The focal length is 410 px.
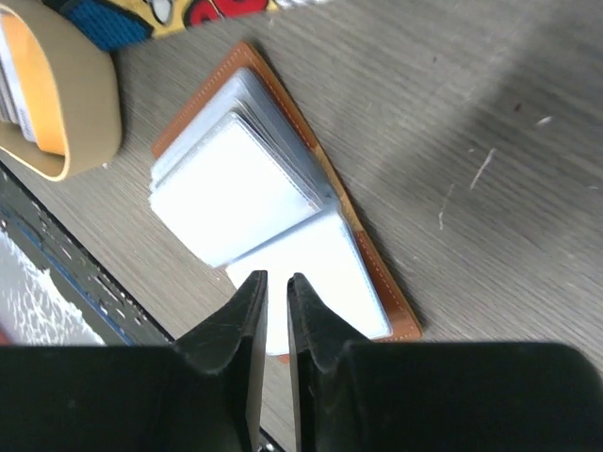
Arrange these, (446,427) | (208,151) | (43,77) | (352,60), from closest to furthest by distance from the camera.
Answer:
(446,427)
(352,60)
(208,151)
(43,77)

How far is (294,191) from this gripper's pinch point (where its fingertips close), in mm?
50

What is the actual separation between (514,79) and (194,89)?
151 mm

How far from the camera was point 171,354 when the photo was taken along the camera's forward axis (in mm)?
40

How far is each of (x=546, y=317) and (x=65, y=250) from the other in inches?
16.27

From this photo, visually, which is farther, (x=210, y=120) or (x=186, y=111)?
(x=186, y=111)

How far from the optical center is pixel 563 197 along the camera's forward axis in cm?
13.9

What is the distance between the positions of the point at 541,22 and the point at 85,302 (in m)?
0.442

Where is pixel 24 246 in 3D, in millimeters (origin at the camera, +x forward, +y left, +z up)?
(456, 323, -23)

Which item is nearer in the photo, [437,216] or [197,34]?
[437,216]

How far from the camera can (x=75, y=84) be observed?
0.216 m

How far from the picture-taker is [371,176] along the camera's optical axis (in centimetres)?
17.6

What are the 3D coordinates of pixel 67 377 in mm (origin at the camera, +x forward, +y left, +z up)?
(31, 19, -12)

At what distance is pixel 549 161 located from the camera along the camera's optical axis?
137mm

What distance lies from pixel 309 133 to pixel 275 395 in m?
0.194

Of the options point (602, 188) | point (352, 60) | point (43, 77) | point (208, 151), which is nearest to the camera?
point (602, 188)

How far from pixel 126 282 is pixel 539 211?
319 millimetres

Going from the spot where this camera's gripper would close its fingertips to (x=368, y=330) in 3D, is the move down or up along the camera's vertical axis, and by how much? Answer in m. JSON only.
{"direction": "down", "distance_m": 0.029}

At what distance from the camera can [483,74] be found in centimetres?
13.8

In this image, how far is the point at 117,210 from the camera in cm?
31.1

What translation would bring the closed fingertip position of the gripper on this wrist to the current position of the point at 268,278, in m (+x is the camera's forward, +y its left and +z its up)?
(0.072, 0.008, -0.008)

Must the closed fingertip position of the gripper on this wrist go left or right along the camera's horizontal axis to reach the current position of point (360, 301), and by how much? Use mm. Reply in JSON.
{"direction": "right", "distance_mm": 37}

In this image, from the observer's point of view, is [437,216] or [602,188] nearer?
[602,188]

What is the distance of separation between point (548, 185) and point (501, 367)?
0.129 metres

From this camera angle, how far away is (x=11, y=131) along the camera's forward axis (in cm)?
29.9

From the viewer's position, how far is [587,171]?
13.3 cm

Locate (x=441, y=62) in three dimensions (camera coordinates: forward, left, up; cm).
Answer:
(14.4, -4.8, 5.7)
